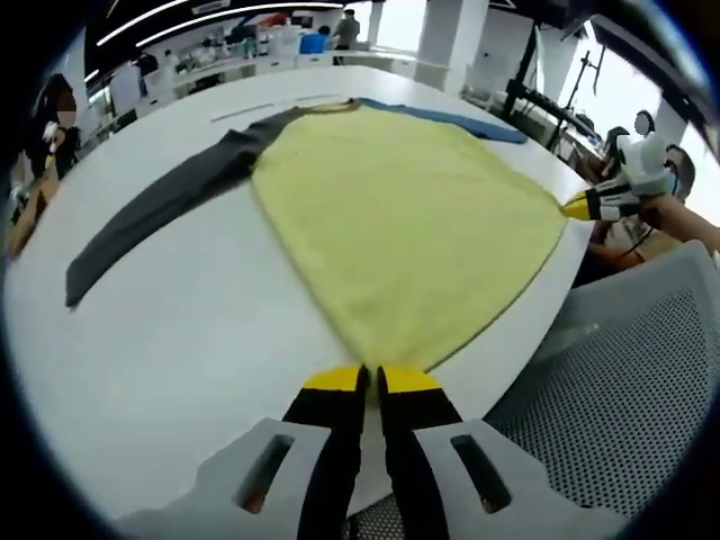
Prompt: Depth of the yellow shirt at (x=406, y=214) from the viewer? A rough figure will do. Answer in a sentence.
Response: The yellow shirt at (x=406, y=214) has a depth from the camera of 0.20 meters.

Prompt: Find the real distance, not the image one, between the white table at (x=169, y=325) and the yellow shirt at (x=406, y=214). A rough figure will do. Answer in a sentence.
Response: The white table at (x=169, y=325) and the yellow shirt at (x=406, y=214) are 0.21 meters apart.

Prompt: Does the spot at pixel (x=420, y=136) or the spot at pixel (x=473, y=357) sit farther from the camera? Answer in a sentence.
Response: When the spot at pixel (x=420, y=136) and the spot at pixel (x=473, y=357) are compared by camera distance, the farther is the spot at pixel (x=420, y=136).

